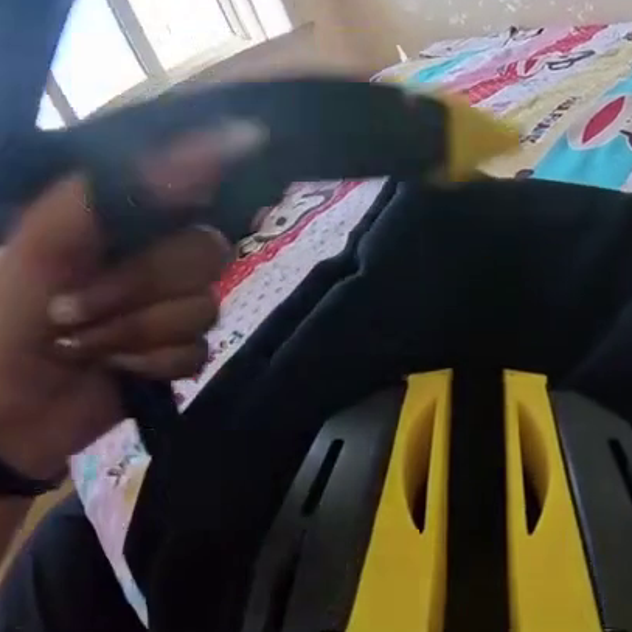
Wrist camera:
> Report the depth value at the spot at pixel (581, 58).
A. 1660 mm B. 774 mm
B.
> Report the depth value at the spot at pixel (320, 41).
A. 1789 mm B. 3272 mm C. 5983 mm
A.
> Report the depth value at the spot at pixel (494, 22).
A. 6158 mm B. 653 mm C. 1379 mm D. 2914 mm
C.
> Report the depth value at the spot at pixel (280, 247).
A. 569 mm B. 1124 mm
A.
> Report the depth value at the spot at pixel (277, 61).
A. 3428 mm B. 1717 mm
B.
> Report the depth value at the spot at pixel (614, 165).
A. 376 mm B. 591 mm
A.
